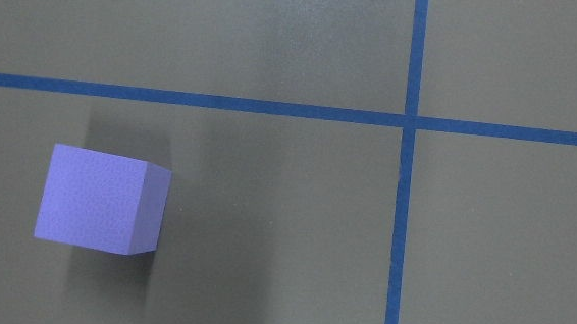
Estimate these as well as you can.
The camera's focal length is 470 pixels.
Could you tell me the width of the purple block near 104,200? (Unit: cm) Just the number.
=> 8.0
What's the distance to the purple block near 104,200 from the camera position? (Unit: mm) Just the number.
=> 294
